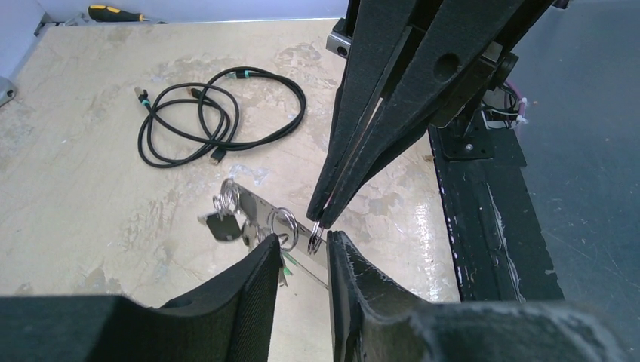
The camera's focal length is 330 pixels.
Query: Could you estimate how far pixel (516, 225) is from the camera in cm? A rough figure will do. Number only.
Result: 40
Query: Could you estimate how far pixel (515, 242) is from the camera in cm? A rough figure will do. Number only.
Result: 39
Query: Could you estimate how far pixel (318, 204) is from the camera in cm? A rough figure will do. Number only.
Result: 14
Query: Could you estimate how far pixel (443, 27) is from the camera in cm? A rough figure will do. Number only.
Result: 10
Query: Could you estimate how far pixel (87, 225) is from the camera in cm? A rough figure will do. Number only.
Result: 43
